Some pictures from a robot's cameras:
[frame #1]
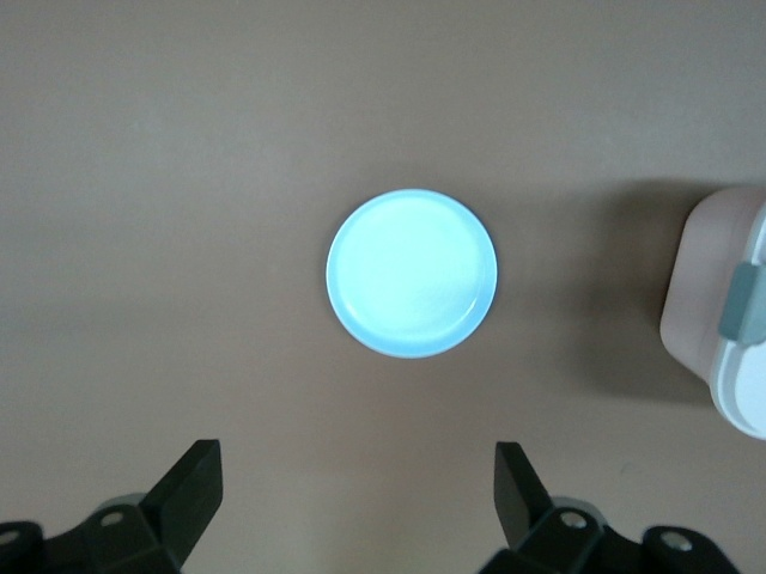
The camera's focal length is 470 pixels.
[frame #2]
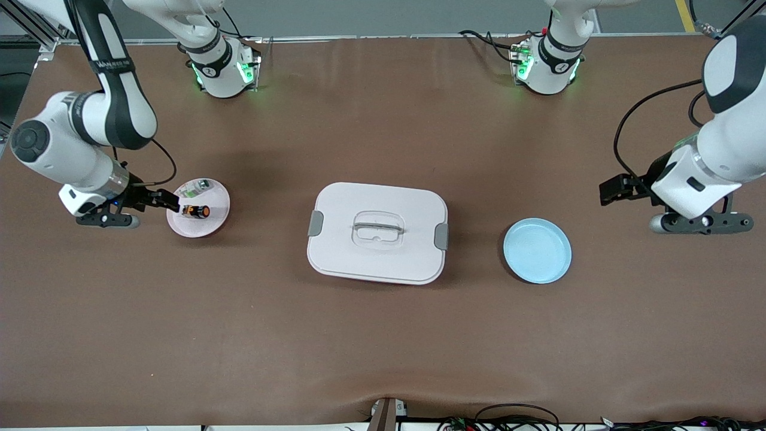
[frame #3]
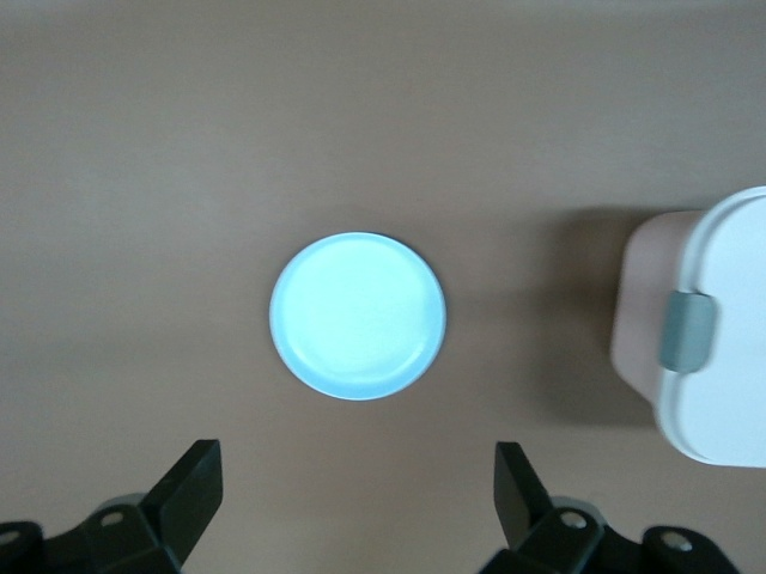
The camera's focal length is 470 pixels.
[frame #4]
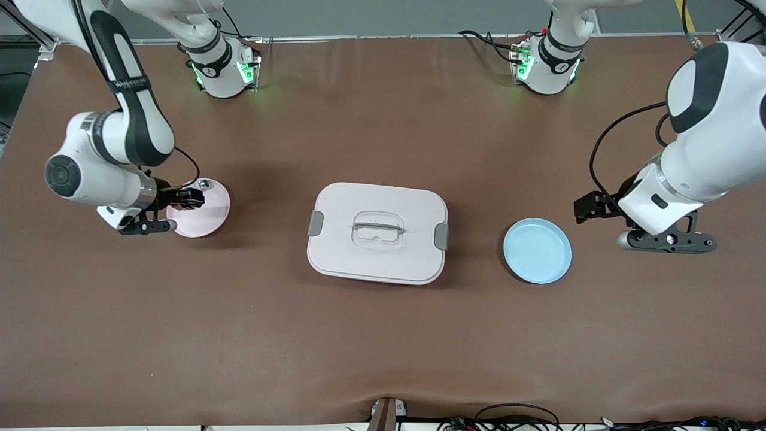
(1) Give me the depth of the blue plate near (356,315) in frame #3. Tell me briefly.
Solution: Estimated at 20.1 in.
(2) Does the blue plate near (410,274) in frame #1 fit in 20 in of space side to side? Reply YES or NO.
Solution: YES
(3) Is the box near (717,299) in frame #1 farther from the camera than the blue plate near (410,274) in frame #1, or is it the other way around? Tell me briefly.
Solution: Looks like the blue plate.
